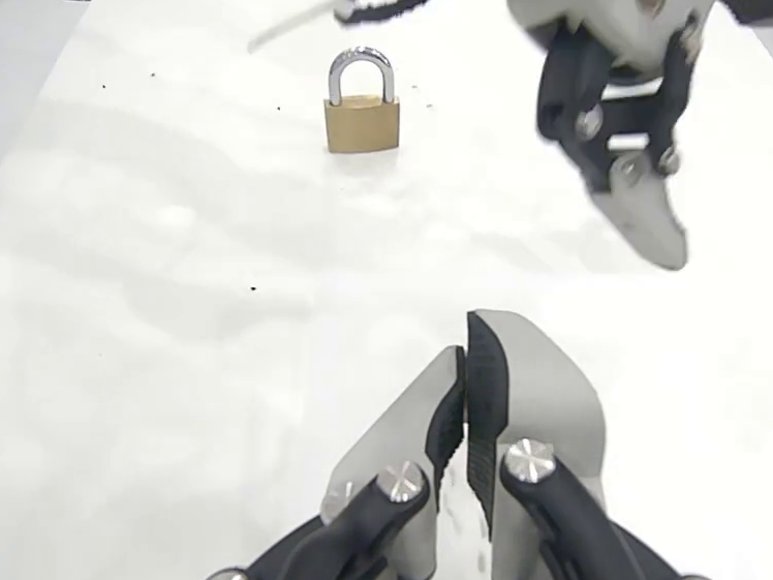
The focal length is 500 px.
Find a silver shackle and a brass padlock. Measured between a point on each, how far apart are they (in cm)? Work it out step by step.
Silver shackle: pixel (347, 57), depth: about 27.4 cm
Brass padlock: pixel (366, 121), depth: about 29.7 cm
Gap across the image: about 2.7 cm
Depth gap = 29.7 - 27.4 = 2.3 cm
Total distance = sqrt(gap across the image^2 + depth gap^2) = sqrt(2.7^2 + 2.3^2) = 3.5 cm
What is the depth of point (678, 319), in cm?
27.4
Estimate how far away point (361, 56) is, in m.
0.28
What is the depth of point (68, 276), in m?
0.24
